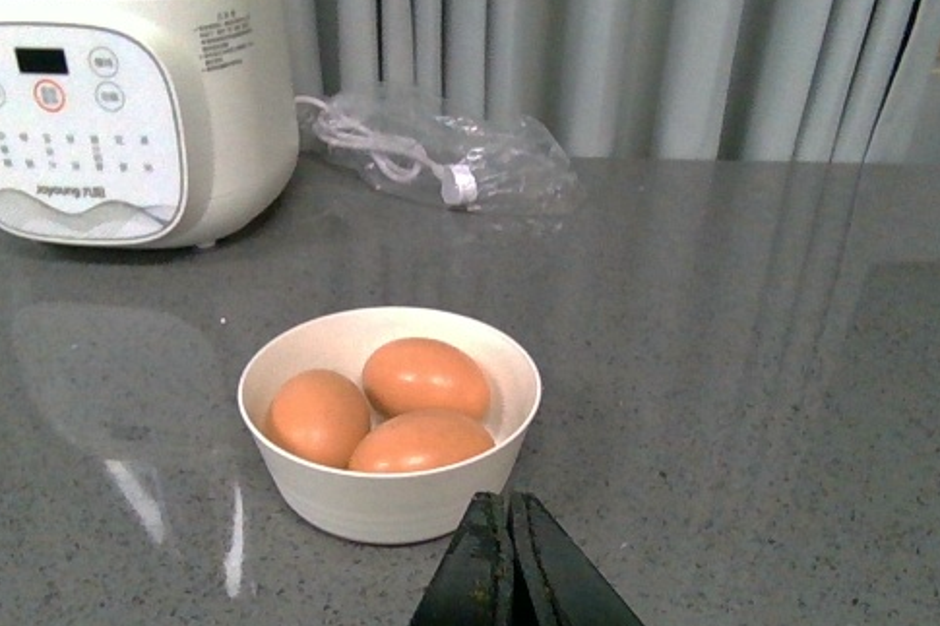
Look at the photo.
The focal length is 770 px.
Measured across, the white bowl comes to 109 millimeters.
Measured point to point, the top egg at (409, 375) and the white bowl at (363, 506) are 73 millimeters apart.
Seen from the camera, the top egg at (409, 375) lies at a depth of 325 millimeters.
